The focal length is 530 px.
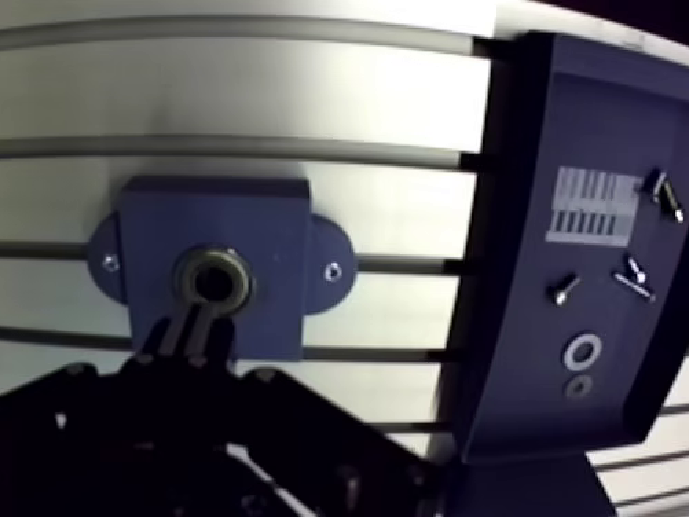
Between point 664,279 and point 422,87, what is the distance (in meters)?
0.171

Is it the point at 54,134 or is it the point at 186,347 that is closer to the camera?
the point at 186,347

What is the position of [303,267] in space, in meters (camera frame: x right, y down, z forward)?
(-0.016, 0.003, 0.203)

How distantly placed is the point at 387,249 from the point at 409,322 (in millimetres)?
41

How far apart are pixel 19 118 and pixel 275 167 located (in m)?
0.116

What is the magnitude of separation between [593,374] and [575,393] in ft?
0.049

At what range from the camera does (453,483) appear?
0.284 meters

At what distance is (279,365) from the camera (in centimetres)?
25.6

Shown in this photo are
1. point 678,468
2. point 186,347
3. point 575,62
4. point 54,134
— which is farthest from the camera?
point 678,468

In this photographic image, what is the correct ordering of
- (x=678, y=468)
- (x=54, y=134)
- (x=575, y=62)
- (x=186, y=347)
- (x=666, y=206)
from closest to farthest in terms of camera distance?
(x=186, y=347), (x=575, y=62), (x=54, y=134), (x=666, y=206), (x=678, y=468)

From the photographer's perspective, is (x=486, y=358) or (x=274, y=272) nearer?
(x=274, y=272)

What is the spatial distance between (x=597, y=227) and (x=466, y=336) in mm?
85

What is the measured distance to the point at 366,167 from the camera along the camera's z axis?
0.218 meters

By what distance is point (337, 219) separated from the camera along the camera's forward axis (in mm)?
227

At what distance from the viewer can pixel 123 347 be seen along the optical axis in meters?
0.248

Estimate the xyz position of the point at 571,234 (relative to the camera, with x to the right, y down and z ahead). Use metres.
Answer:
(0.107, -0.012, 0.233)

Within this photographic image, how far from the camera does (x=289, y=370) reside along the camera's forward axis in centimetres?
25.8

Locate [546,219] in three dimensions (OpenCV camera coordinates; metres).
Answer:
(0.093, -0.018, 0.228)

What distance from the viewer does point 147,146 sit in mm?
210

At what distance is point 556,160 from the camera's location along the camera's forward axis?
8.54 inches

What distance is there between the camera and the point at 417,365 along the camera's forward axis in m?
0.264

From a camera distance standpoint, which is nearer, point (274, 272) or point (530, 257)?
point (274, 272)

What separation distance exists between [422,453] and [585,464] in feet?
0.330
